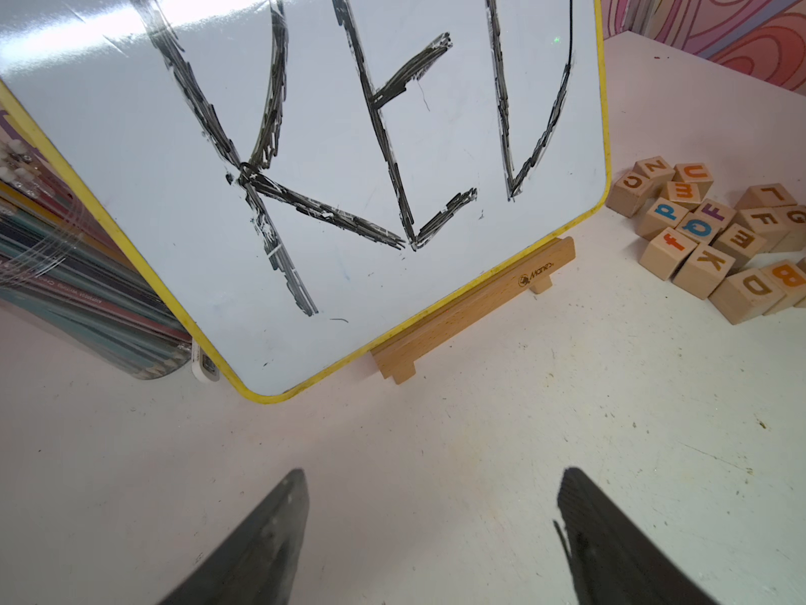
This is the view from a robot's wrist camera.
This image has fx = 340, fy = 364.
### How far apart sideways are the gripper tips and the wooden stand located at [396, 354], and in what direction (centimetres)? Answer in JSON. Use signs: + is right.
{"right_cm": -2.6}

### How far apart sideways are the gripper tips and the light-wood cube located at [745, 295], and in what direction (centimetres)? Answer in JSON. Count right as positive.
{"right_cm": 25.5}

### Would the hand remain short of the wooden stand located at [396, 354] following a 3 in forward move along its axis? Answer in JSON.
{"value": true}

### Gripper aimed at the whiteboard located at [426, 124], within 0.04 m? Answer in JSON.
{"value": false}

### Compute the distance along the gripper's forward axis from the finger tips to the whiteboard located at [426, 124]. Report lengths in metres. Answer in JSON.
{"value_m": 0.184}

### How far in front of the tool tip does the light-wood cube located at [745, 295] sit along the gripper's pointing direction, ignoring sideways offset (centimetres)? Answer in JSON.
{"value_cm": 18.4}

